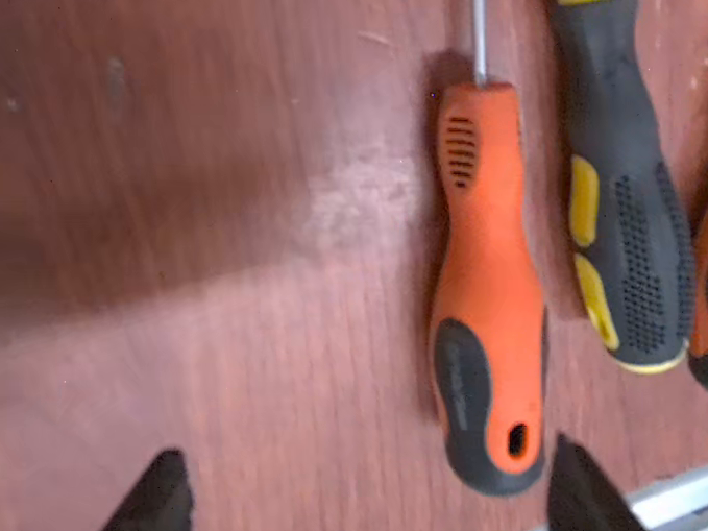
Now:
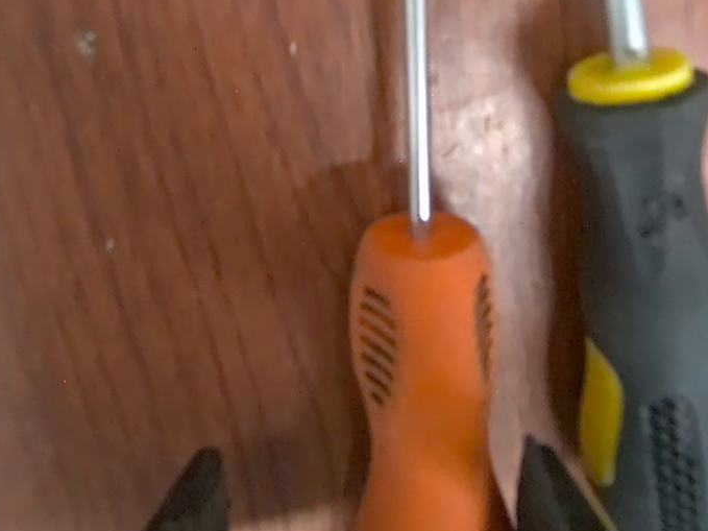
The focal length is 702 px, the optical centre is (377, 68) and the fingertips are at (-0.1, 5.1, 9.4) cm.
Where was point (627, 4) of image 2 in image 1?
out of view
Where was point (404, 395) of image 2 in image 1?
[479, 177]
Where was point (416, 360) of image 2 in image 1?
[486, 154]
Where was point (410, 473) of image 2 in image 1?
[482, 228]
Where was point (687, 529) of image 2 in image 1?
[639, 252]
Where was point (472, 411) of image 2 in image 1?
[515, 194]
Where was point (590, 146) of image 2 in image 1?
[572, 28]
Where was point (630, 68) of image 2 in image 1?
out of view
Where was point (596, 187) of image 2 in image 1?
[576, 53]
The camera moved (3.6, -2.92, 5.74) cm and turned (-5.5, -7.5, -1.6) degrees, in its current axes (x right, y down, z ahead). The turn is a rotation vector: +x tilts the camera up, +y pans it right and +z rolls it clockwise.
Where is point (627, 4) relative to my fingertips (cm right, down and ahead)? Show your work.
Same point in image 1: out of view, so can't triangulate
Depth ≈ 8.7 cm
Right of the camera = (x − centre x) × depth ÷ focal length = (627 − 377) × 8.7 ÷ 702 = 3.1 cm
Down from the camera = (y − centre y) × depth ÷ focal length = (4 − 68) × 8.7 ÷ 702 = -0.8 cm
From the fingertips = (right, down, depth) − fingertips = (3.1, -0.8, 8.7) − (-0.1, 5.1, 9.4) = (3.2, -5.9, -0.7) cm
Between the fingers? no
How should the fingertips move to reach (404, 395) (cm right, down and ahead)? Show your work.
Same point in image 1: (479, 177)
Lens distortion: small
Corrected for the turn = (479, 177) rotated by (5.5, 7.5, 1.6) degrees = (571, 115)
Parallax in y = 115 − 395 = -280 px
Pixels from centre = 115 − 68 = 47 px
Depth = (focal length × move down − pixels from centre × move ahead) ÷ parallax = (702 × (-2.92) − 47 × 5.74) ÷ (-280) = (-2049.84 − 269.78) ÷ (-280) = -2319.62 ÷ (-280) = 8.3 cm
Right of the camera ≈ 0.3 cm
Down from the camera ≈ 3.6 cm
From the fingertips = (right, down, depth) − fingertips = (0.3, 3.6, 8.3) − (-0.1, 5.1, 9.4) = (0.4, -1.5, -1.1) cm
Between the fingers? no
